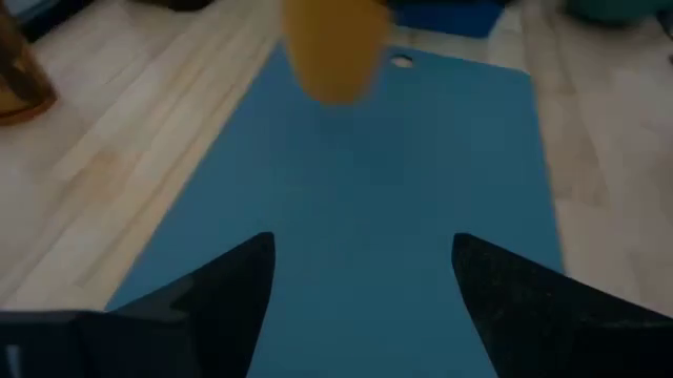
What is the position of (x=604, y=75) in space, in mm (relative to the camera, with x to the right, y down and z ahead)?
(309, -137, 392)

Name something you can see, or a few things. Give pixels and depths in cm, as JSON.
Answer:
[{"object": "placemat", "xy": [358, 189], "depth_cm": 26.6}]

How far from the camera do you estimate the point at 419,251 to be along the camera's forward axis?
23.7cm

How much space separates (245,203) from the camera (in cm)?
25.1

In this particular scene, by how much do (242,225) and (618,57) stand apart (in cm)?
49.2

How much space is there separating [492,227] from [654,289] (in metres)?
0.114

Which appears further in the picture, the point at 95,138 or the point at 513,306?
the point at 95,138

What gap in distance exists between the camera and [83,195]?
0.246 metres

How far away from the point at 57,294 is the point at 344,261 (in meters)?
0.177

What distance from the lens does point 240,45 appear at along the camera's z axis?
14.72 inches

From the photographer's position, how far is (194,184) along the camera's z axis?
10.13 inches

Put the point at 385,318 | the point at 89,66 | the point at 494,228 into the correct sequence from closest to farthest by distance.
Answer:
the point at 385,318
the point at 494,228
the point at 89,66

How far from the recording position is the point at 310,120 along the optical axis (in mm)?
309

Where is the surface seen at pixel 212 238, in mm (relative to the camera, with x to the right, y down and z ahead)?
(-86, 32, 232)

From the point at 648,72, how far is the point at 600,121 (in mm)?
138

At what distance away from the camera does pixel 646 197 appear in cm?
28.4

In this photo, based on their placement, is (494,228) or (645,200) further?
(645,200)

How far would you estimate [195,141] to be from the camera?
28.5 cm
